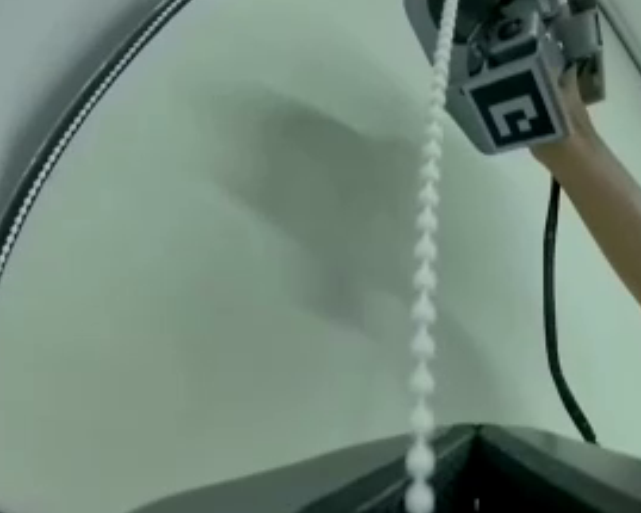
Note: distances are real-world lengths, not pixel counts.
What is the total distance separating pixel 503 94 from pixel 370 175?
13.9 cm

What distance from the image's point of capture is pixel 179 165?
0.808 ft

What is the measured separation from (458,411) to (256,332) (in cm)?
18.8

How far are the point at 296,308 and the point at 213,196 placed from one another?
93 mm

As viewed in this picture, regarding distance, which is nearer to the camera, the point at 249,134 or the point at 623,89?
the point at 249,134

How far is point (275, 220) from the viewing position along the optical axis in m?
0.266

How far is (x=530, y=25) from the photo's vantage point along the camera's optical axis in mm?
162

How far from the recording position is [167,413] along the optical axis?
0.218 metres

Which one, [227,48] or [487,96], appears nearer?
[487,96]

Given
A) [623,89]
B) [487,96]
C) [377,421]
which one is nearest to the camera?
[487,96]

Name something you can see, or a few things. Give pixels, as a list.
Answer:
- chain (427, 270)

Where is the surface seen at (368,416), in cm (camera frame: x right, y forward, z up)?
(3.0, 26.3, -12.0)

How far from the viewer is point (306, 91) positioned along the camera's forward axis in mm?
292

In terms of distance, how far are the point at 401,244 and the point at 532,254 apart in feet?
0.633

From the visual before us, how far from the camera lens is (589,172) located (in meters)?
0.213

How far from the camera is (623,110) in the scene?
66.1 cm

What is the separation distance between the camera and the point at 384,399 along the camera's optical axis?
0.270 m

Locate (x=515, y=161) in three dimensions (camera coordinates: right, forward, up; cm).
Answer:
(23.5, 39.3, 12.4)
